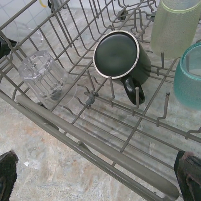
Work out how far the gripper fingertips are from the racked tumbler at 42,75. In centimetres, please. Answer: Distance from the fingertips to the racked tumbler at 42,75: 21.2 cm.
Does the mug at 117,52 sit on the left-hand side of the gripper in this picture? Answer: no
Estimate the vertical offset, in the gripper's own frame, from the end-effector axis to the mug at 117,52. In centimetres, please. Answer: From the hand camera's perspective, the mug at 117,52 is offset from the gripper centerline by 2.7 cm up.
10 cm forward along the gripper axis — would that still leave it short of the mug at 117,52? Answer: yes
